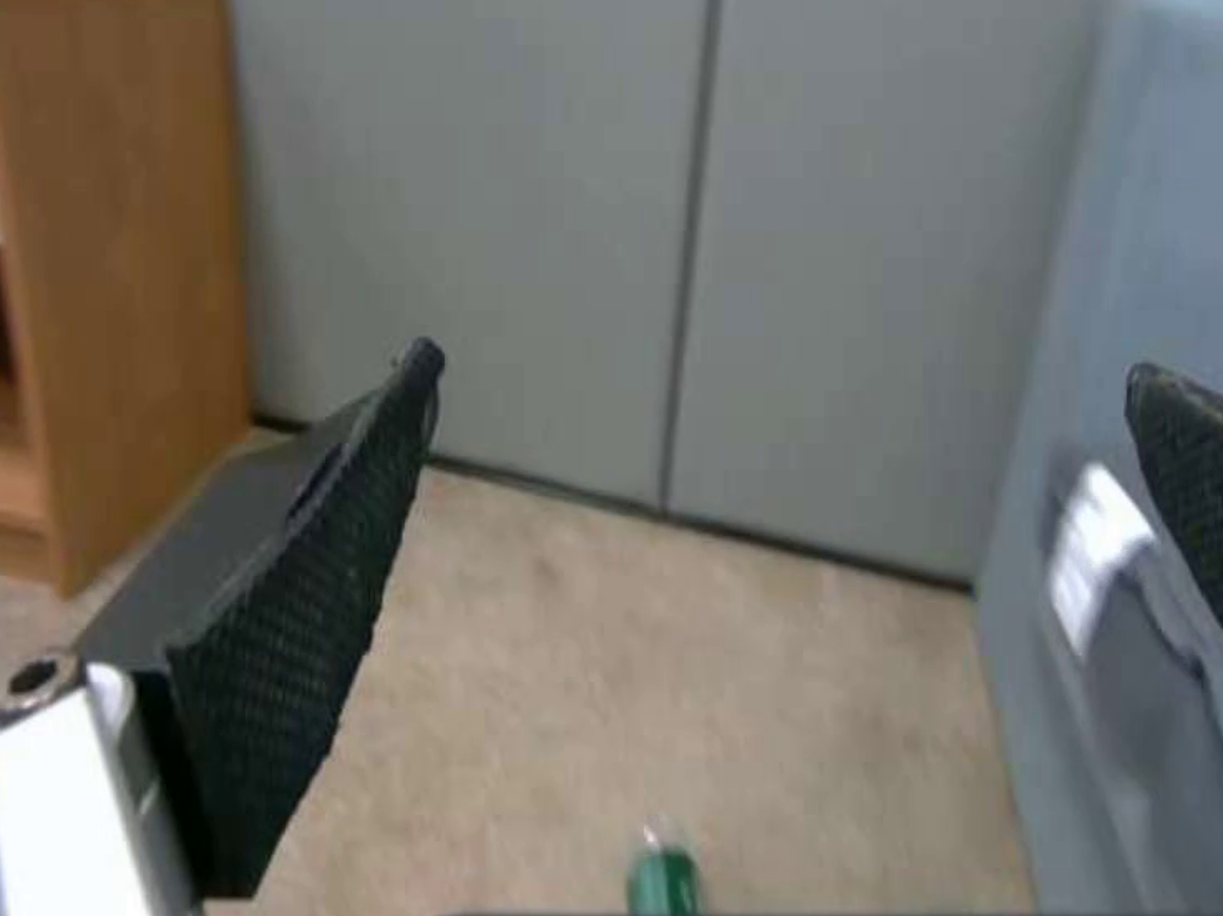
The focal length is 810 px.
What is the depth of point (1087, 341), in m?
0.753
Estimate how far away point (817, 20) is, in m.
0.860
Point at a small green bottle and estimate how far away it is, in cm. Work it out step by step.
Position in the image: (664, 880)
Endpoints: (631, 869), (697, 869)
Size in pixels = 697 - 631 = 66 px
True size ≈ 4.9 cm
Depth = focal length × true size / size in pixels = 810 × 4.9 / 66 = 60.1 cm
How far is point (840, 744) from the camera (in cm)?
80.7
